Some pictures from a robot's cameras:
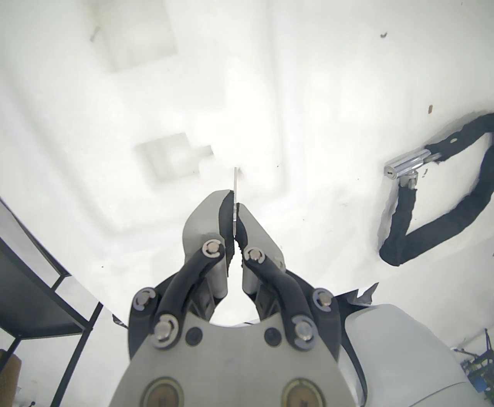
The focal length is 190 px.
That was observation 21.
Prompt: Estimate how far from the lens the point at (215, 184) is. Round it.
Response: 8 inches

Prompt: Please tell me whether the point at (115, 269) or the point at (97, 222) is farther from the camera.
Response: the point at (115, 269)

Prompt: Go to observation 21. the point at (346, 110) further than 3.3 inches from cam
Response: yes

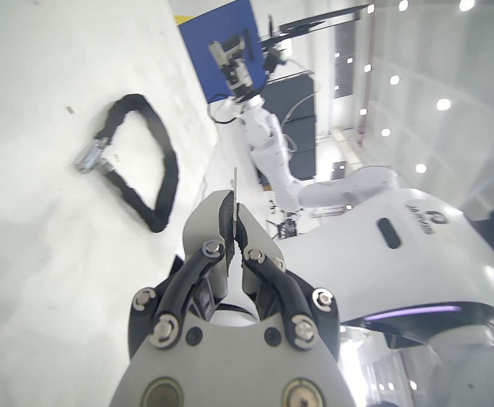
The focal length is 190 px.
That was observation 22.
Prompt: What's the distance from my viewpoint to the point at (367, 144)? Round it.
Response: 241 inches

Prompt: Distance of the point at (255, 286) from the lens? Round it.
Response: 4 inches

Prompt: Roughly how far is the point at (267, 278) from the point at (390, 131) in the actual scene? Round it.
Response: 277 inches

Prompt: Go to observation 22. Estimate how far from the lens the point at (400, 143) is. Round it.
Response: 188 inches

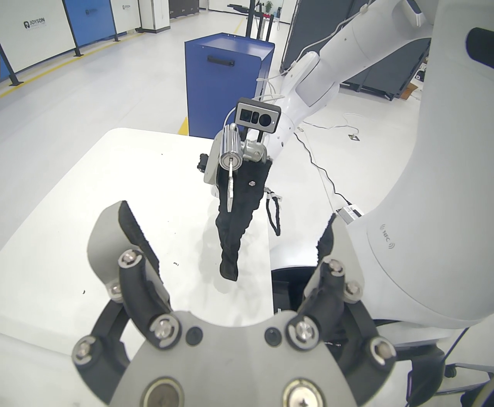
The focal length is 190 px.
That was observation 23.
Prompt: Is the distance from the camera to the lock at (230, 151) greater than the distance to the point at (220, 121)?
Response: no

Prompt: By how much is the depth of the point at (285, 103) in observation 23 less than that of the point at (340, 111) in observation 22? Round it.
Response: 230 inches

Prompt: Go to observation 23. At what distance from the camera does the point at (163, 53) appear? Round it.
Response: 138 inches

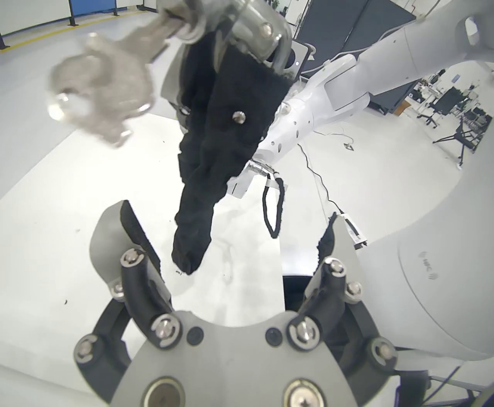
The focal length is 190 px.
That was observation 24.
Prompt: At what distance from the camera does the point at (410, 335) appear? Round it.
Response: 10 inches

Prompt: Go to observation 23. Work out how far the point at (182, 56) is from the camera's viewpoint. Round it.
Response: 138 inches

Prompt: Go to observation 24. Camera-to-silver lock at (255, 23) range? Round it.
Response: 3 inches

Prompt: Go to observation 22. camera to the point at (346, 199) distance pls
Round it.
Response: 22 inches

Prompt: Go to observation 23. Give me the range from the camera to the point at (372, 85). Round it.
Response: 140 inches

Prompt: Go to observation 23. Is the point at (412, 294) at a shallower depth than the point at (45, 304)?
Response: yes

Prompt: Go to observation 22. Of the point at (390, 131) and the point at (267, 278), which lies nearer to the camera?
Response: the point at (267, 278)

